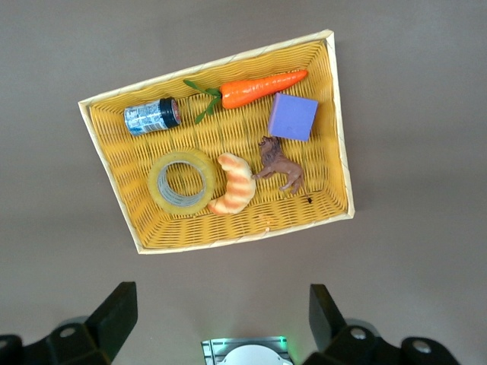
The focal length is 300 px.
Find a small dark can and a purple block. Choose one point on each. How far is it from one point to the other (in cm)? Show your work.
Small dark can: pixel (152, 116), depth ≈ 45.9 cm
Purple block: pixel (293, 116), depth ≈ 44.3 cm
Gap in the image plane ≈ 21.7 cm
Depth gap = 45.9 - 44.3 = 1.6 cm
Distance = sqrt(gap in the image plane^2 + depth gap^2) = sqrt(21.7^2 + 1.6^2) = 21.8 cm
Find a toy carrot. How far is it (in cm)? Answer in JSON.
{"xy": [262, 87], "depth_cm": 45.9}
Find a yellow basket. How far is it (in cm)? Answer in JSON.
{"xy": [335, 152], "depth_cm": 46.4}
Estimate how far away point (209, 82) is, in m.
0.456
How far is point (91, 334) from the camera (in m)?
0.111
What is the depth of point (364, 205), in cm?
54.0
